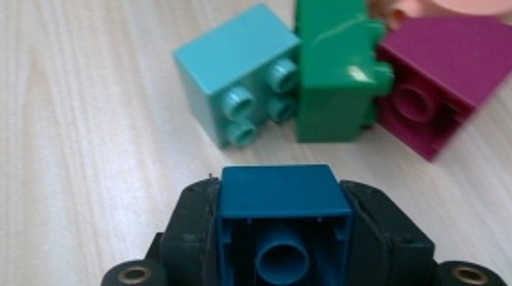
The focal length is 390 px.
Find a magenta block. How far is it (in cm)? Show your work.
Position in the image: (453, 56)
Opposite edges: (397, 29), (481, 105)
Apparent size = √((481 − 397)² + (105 − 29)²) = 113 px
True size ≈ 3.1 cm
Depth = focal length × true size / apparent size = 390 × 3.1 / 113 = 10.7 cm
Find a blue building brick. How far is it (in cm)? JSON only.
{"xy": [237, 68], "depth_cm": 10.7}
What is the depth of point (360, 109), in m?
0.113
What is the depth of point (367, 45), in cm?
10.7
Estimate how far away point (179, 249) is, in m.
0.072
